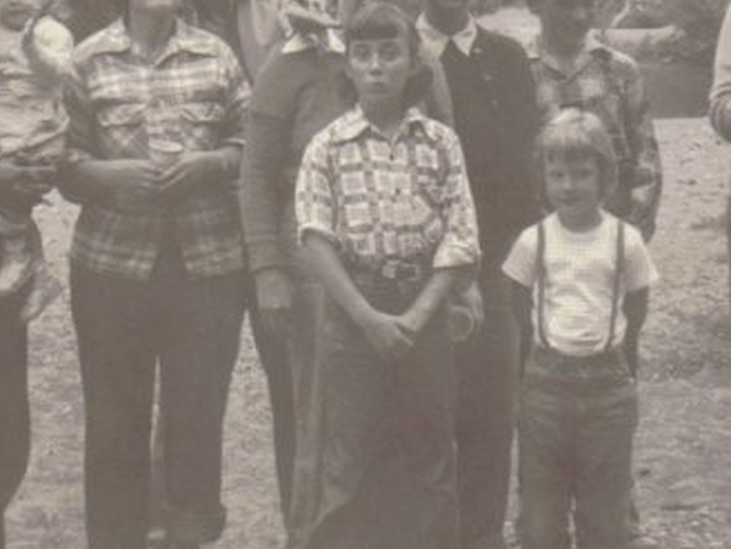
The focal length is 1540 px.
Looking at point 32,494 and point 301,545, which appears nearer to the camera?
point 301,545

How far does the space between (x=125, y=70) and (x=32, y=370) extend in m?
4.47

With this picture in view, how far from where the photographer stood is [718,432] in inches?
278

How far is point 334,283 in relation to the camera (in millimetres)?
4117

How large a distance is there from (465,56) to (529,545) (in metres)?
1.44

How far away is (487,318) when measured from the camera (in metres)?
4.60

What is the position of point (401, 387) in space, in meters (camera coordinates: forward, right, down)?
(4.23, 0.10, 0.31)

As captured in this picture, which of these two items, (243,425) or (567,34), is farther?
(243,425)

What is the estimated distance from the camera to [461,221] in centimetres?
419

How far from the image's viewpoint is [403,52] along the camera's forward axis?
13.5 ft

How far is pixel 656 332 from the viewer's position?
9052 mm

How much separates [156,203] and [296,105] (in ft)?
1.65

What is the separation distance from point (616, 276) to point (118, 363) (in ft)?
4.84

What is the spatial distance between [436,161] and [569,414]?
81cm

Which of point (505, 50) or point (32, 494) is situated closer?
point (505, 50)

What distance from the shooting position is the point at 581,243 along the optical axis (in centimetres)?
434

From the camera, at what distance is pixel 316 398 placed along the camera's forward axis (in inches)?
169

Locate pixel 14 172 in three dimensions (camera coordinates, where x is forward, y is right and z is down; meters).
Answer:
(4.38, -1.00, -0.29)

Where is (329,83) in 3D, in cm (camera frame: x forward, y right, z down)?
(432, -10, -54)

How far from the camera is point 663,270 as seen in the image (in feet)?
35.3

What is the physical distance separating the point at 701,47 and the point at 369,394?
2390 centimetres
